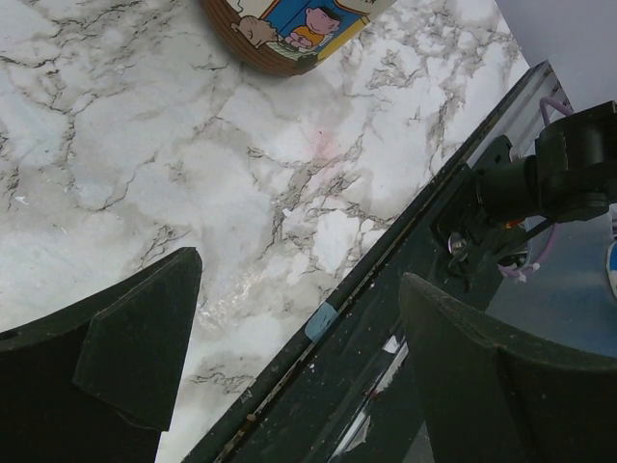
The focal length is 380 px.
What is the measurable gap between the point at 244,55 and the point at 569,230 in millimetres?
509

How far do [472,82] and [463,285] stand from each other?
10.20 inches

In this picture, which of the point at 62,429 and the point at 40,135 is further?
the point at 40,135

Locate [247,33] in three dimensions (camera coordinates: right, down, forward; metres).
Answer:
(-0.042, -0.132, 0.244)

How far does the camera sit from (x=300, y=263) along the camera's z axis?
0.292 m

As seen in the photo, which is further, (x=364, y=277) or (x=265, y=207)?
(x=364, y=277)

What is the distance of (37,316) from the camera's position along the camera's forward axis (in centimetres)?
19.9

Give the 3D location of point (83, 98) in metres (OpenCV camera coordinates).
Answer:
(-0.139, -0.084, 0.228)

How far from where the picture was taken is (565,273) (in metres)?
0.506

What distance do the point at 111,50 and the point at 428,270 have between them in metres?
0.313

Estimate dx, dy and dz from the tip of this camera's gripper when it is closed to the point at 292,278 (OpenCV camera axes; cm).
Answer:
(-0.8, 1.3, 13.7)

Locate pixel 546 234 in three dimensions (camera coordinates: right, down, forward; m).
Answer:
(0.311, -0.002, 0.495)

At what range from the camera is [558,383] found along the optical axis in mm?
62

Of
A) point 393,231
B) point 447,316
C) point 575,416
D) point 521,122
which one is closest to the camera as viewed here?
point 575,416

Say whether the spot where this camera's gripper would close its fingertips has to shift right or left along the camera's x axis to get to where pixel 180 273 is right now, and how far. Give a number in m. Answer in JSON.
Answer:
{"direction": "left", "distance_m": 0.039}

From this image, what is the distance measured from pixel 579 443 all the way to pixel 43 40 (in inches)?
11.79

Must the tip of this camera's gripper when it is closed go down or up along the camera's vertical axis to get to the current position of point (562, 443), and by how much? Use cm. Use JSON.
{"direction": "down", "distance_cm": 1.7}

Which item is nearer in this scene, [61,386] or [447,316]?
[61,386]

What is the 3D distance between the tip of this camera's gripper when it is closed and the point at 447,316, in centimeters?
6.3

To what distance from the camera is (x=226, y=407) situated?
244 mm

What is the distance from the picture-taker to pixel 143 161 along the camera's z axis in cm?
24.1

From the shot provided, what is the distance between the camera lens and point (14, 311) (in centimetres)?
19.5

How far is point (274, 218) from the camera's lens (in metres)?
0.286

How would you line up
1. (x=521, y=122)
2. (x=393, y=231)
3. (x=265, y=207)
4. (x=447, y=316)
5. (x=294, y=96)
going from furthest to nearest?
(x=521, y=122) > (x=393, y=231) > (x=294, y=96) > (x=265, y=207) > (x=447, y=316)

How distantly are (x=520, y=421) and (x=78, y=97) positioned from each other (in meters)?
0.267

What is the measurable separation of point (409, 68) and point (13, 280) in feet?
1.284

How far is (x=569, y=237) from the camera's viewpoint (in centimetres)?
52.9
